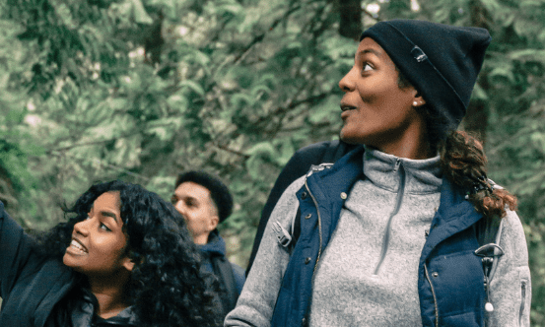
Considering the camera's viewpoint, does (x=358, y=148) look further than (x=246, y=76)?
No

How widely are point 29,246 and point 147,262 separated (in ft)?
1.50

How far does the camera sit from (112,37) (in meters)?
9.73

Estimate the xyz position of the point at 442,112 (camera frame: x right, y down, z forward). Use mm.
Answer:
(495, -148, 2823)

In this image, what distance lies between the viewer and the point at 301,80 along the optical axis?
39.5 ft

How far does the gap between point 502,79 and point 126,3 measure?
4490 millimetres

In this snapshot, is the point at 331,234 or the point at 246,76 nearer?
the point at 331,234

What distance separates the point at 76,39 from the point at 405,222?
19.3 ft

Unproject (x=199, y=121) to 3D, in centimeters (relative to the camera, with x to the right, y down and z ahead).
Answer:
(-89, -51, 1158)

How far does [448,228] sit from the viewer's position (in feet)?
8.52

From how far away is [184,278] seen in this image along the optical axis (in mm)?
3661

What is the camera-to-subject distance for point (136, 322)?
346cm

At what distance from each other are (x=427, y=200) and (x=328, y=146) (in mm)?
925

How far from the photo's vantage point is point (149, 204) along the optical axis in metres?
3.72

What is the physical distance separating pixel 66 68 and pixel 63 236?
16.1 ft

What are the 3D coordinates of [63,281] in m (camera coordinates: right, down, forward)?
(-0.75, 0.43, 3.41)

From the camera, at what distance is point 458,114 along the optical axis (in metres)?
2.87

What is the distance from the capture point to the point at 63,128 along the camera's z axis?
14.9 meters

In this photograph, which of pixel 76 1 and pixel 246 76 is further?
pixel 246 76

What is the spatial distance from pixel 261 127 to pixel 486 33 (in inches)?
349

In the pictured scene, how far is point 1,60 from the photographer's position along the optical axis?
13575mm

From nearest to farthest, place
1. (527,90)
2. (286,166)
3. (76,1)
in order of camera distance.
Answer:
(286,166) < (76,1) < (527,90)

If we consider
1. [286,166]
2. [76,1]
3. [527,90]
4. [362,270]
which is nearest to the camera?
[362,270]
